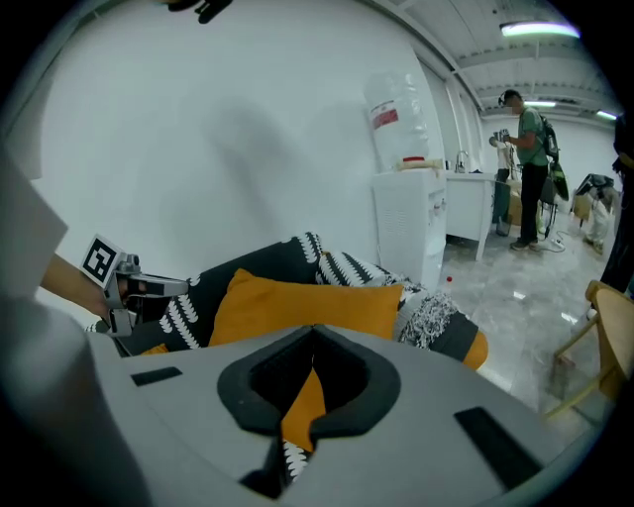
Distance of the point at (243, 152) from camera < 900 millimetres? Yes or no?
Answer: Yes.
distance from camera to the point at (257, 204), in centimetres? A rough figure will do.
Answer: Around 55 centimetres.
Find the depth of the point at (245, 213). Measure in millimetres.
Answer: Maybe 542 millimetres.
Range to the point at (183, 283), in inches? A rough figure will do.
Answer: 8 inches or so.
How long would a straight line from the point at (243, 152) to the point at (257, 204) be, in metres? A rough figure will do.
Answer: roughly 0.21 metres
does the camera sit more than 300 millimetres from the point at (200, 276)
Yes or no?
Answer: Yes.
